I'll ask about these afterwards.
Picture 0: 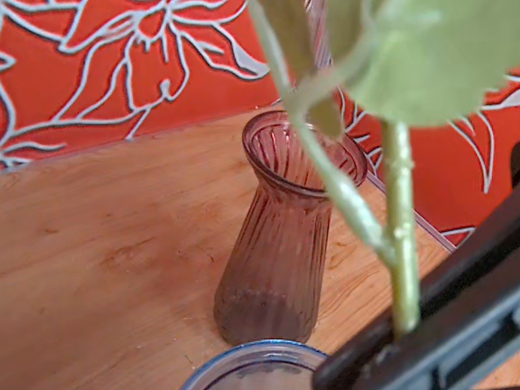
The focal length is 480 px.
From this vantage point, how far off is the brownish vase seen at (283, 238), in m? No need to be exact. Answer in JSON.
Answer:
{"value_m": 0.43}
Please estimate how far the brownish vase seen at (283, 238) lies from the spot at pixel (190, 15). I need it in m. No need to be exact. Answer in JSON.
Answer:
{"value_m": 0.38}
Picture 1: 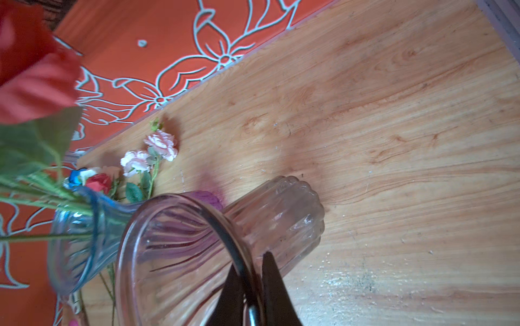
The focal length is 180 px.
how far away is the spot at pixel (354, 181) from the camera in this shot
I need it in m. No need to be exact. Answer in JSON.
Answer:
{"value_m": 0.28}
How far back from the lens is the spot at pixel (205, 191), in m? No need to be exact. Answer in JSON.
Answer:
{"value_m": 0.41}
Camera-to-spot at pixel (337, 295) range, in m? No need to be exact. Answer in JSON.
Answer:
{"value_m": 0.26}
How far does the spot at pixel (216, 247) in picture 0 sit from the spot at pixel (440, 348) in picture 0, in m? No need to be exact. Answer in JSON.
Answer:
{"value_m": 0.54}
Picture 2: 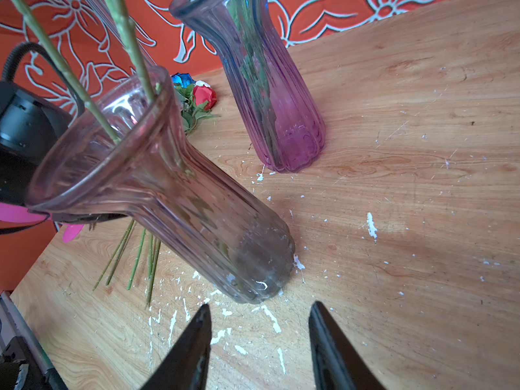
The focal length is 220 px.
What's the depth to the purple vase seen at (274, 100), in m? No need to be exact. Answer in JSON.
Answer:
{"value_m": 0.25}
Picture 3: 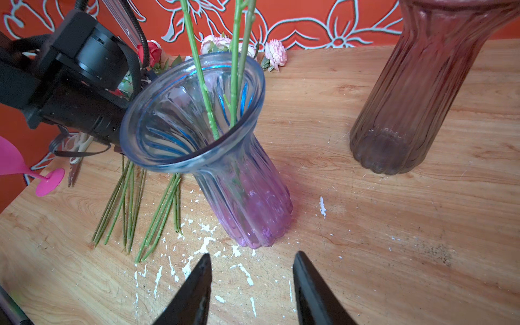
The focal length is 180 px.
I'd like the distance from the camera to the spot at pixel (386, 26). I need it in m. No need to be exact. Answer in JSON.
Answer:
{"value_m": 0.44}
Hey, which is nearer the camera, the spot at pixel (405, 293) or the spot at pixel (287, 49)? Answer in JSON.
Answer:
{"value": "spot at pixel (405, 293)"}
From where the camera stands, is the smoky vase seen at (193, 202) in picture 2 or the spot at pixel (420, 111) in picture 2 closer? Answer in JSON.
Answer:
{"value": "smoky vase seen at (193, 202) in picture 2"}
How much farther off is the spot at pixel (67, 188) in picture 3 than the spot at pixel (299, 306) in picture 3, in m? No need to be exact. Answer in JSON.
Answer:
{"value_m": 0.36}
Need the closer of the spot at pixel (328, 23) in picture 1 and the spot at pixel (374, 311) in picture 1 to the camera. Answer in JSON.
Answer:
{"value": "spot at pixel (374, 311) in picture 1"}
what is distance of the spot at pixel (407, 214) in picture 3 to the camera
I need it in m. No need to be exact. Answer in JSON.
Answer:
{"value_m": 0.25}
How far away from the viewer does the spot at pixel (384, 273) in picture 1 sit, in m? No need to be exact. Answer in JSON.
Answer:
{"value_m": 0.24}
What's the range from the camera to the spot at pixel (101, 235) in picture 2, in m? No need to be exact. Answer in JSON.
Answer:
{"value_m": 0.48}
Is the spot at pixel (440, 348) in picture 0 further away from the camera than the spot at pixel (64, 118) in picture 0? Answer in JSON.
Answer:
{"value": false}
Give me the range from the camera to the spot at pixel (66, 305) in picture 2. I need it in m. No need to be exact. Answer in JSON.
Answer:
{"value_m": 0.41}
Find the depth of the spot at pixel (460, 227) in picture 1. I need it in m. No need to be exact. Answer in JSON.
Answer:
{"value_m": 0.22}
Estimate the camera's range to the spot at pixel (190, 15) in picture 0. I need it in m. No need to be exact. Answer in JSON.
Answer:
{"value_m": 0.70}
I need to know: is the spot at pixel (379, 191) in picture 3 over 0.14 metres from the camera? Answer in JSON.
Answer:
{"value": true}
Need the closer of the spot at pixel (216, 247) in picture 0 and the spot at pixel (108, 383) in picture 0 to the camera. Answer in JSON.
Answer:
{"value": "spot at pixel (108, 383) in picture 0"}
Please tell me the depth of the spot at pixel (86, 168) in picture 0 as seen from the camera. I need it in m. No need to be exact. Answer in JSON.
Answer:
{"value_m": 0.66}
